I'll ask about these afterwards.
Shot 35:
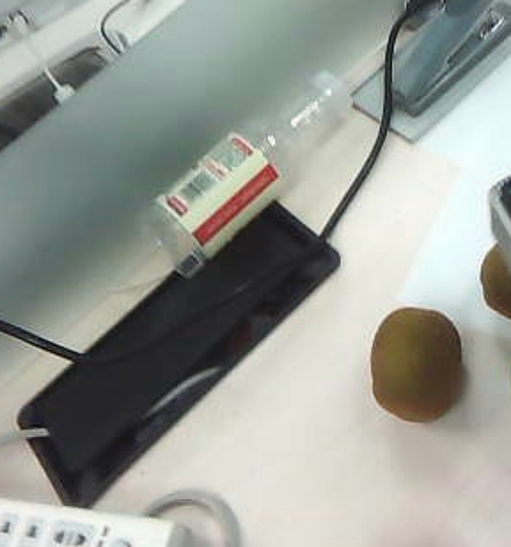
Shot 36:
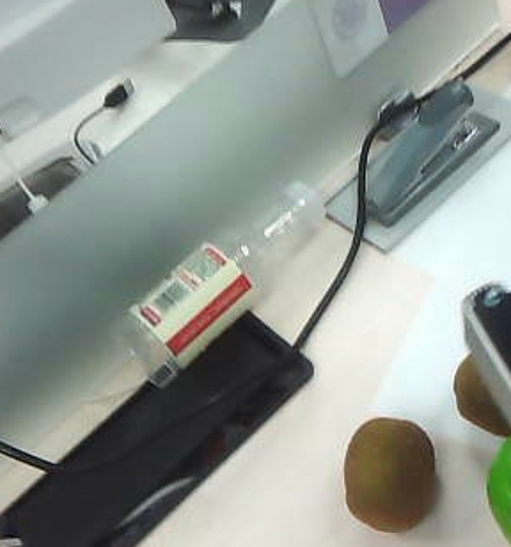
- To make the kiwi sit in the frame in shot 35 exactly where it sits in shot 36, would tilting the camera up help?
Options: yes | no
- yes
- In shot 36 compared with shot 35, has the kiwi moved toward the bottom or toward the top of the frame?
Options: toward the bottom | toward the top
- toward the bottom
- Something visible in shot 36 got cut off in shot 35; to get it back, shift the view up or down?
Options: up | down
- up
